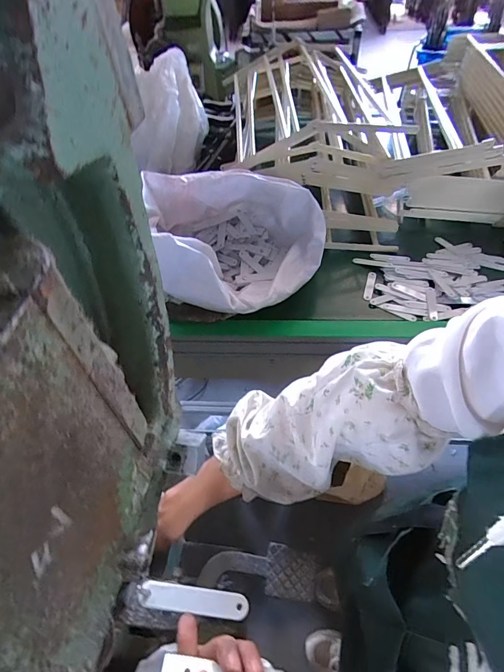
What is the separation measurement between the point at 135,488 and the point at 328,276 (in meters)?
0.992

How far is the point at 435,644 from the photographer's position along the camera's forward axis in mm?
335

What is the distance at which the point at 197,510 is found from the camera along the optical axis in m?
0.413

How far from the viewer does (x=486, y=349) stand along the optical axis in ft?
0.709

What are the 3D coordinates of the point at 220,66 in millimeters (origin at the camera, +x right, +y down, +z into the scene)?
(-150, -1300, 1780)

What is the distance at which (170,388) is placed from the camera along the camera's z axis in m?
0.210

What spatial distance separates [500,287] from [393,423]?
675 millimetres

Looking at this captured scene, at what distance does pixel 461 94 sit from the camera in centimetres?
115.9

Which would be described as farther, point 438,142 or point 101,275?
point 438,142

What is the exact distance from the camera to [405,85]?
1.264 m

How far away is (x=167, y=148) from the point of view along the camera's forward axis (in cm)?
97.0

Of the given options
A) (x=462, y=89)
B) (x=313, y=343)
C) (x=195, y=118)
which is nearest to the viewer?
(x=313, y=343)

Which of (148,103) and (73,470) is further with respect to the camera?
(148,103)

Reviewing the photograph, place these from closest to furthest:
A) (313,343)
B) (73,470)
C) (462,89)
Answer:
(73,470)
(313,343)
(462,89)

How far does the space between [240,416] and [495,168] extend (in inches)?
31.44

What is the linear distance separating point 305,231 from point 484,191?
1.426 feet

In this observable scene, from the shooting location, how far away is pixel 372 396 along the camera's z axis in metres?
0.274

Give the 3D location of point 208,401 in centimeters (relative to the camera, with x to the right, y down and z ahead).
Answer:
(-17.2, 26.0, 145.6)

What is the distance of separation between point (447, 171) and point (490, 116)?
48.0 cm

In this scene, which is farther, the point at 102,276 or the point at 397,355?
the point at 397,355

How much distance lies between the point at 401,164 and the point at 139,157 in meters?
0.643

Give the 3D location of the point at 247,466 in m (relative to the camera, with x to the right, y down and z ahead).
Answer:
(-0.005, 0.131, 0.372)

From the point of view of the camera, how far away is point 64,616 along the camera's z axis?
116mm
